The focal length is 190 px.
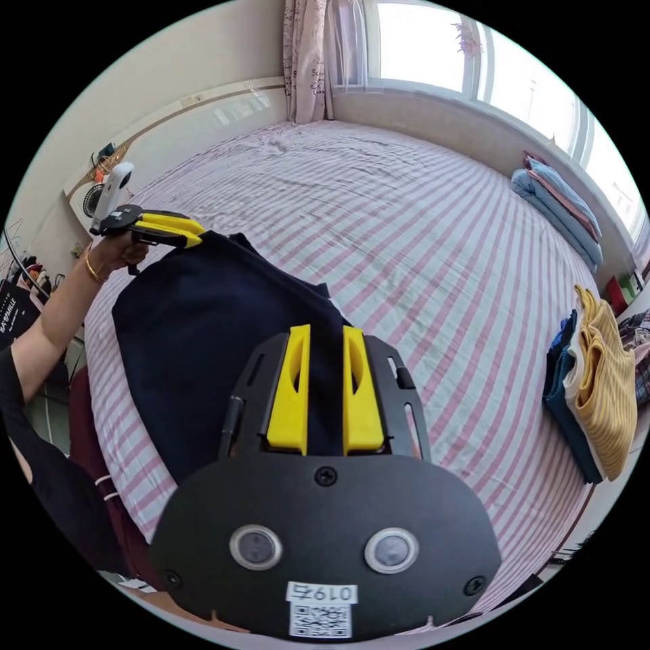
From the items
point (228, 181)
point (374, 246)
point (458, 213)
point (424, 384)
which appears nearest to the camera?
point (424, 384)

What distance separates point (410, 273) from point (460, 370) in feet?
0.598

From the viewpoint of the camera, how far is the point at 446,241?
344 millimetres

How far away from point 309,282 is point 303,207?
25.4cm

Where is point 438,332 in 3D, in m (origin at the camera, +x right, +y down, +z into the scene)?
(0.168, 0.005, 0.258)

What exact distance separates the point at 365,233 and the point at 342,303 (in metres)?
0.183

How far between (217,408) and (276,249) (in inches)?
11.96

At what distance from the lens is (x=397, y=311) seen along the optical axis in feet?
0.917

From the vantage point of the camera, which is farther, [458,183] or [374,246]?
[458,183]

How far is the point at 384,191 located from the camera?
0.438 meters

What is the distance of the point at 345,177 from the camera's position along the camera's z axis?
0.491 meters

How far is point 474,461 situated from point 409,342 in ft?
0.651

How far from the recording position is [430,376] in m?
0.232

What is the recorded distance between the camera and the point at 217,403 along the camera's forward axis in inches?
8.61

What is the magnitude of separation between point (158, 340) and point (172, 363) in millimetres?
65

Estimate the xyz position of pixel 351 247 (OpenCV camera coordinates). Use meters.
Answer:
(0.046, -0.157, 0.343)

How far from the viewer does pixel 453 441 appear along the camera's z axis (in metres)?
0.188

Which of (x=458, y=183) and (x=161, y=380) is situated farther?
(x=458, y=183)

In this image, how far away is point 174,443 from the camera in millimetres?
190

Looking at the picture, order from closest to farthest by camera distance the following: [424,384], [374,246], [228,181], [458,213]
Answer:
[424,384], [374,246], [458,213], [228,181]

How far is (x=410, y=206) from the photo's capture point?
0.401 metres

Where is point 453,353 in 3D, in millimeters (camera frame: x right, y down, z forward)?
(186, 35, 242)
